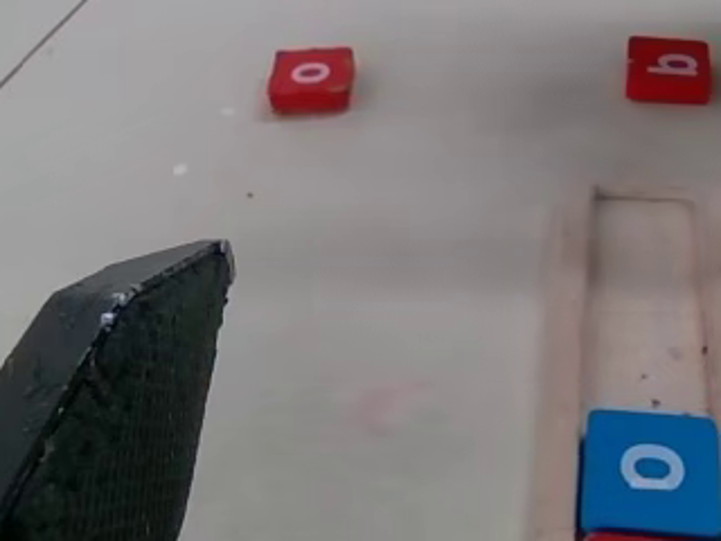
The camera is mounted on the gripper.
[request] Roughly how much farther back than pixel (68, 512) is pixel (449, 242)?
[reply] By about 19.3 cm.
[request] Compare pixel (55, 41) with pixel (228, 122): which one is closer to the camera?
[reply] It's pixel (228, 122).
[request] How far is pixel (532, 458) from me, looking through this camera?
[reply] It's about 20.7 cm away.
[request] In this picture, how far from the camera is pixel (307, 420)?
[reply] It's about 22.3 cm away.
